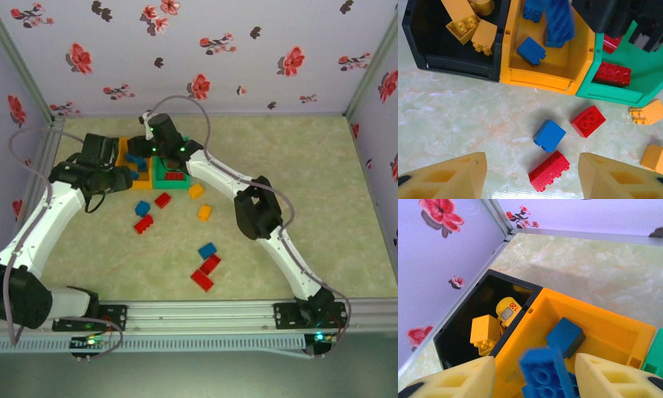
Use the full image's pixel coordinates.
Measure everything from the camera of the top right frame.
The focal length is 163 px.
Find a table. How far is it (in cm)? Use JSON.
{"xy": [460, 120], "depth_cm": 26.5}
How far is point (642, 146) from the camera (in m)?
0.297
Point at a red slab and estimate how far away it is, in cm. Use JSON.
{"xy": [612, 74], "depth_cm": 27.7}
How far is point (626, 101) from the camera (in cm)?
26.5
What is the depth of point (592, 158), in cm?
8.0
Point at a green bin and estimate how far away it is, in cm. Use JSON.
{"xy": [611, 94], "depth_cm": 25.9}
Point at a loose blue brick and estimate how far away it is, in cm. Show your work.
Pixel: (549, 135)
Opposite edges: (541, 146), (557, 125)
Size in pixels = √((557 − 541)² + (146 − 125)²) = 26 px
Actual size ≈ 4.1 cm
Distance from the camera = focal length × actual size ÷ size in pixels = 163 × 4.1 ÷ 26 = 25.7 cm
